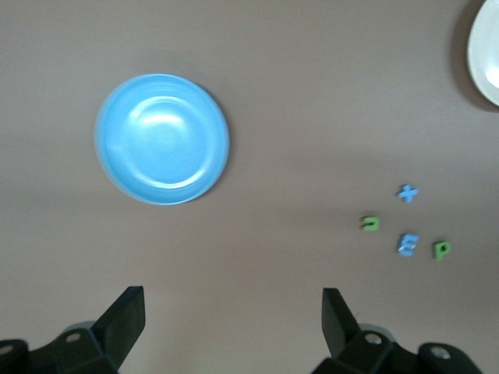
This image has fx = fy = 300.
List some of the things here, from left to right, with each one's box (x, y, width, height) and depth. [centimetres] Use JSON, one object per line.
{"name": "blue plate", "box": [95, 74, 134, 131], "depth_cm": 47.8}
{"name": "green letter", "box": [362, 216, 18, 15], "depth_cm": 51.5}
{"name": "blue plus sign", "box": [398, 184, 21, 19], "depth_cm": 49.9}
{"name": "green letter", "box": [434, 241, 17, 20], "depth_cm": 52.5}

